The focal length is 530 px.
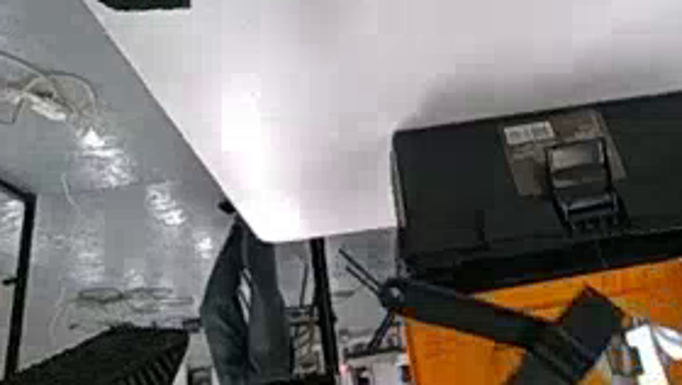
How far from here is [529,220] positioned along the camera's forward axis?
470 mm

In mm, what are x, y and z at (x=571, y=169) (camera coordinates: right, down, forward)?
(218, -22, 482)

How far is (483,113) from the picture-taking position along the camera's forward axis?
0.52m

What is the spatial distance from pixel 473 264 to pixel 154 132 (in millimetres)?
1591

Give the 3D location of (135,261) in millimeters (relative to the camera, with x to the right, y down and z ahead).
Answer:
(-1235, 416, 3335)

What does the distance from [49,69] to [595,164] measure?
5.141 ft

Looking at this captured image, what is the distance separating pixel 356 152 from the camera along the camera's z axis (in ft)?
1.87

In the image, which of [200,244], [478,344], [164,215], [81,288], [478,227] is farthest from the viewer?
[81,288]

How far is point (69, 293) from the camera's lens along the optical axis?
3773 millimetres

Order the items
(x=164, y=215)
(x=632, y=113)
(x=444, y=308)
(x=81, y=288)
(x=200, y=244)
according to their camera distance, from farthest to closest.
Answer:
(x=81, y=288) → (x=200, y=244) → (x=164, y=215) → (x=632, y=113) → (x=444, y=308)

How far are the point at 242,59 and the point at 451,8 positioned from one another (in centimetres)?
16.0

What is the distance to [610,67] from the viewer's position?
46.7 cm

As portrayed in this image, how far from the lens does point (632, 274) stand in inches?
25.72

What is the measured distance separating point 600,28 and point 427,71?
0.15 metres

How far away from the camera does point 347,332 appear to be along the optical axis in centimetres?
545.7

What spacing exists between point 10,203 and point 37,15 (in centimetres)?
124.7

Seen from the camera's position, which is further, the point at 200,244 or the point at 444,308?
the point at 200,244

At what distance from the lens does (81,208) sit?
2.48 meters

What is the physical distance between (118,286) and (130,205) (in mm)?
1495

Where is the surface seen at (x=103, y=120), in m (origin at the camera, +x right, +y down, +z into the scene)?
(-0.799, -0.247, 1.851)

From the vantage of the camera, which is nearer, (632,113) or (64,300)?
(632,113)

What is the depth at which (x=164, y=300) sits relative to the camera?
4336 mm

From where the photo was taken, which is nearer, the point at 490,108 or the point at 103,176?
the point at 490,108
